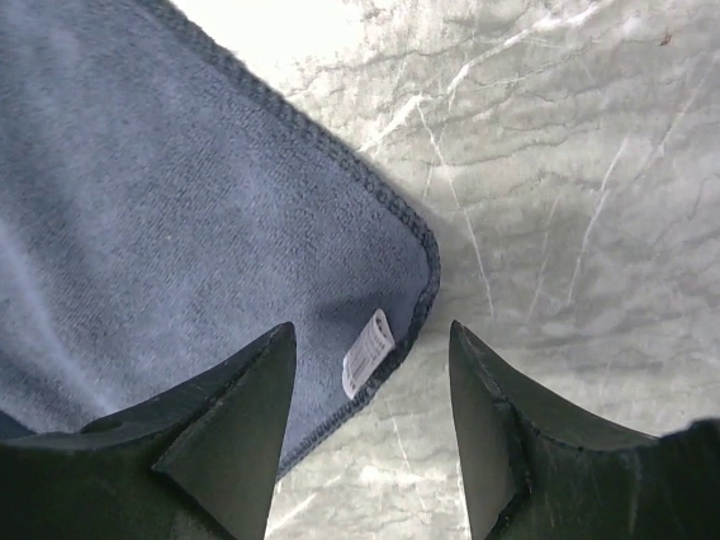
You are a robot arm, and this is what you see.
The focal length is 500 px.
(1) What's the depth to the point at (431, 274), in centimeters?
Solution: 15.3 cm.
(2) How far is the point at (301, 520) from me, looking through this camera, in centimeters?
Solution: 20.6 cm.
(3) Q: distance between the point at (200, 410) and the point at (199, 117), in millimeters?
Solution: 94 mm.
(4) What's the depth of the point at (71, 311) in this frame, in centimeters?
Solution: 18.4 cm.
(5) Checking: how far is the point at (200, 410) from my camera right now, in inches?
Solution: 3.4 in.
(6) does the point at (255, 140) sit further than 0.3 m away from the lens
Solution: No.
